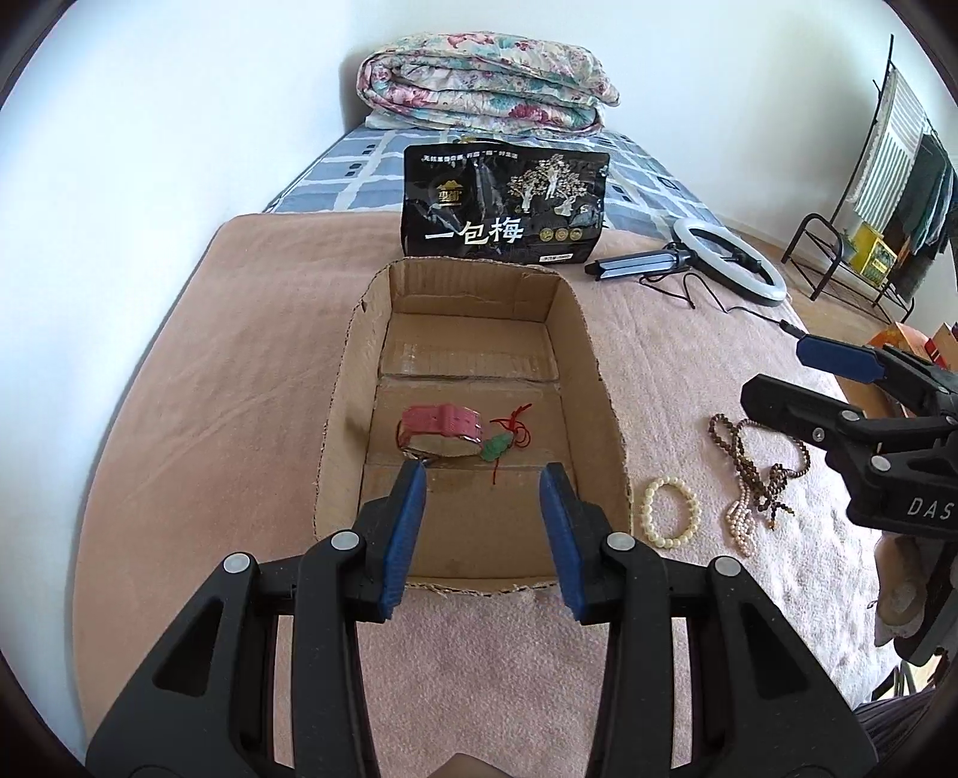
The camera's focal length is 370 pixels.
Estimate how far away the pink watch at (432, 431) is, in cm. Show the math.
Real size ≈ 5.4 cm
Endpoints: (396, 434), (481, 428)
Size in the image = √((481 - 396)² + (434 - 428)²) = 85 px
Depth = focal length × real size / size in the image = 370 × 5.4 / 85 = 23.5 cm
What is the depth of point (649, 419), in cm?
30.8
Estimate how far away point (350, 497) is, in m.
0.216
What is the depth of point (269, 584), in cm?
6.2
